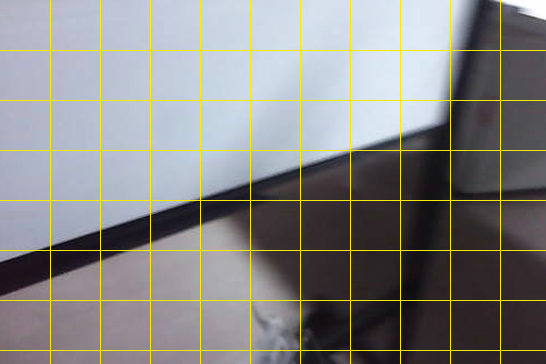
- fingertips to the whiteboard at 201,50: 39.7 cm.
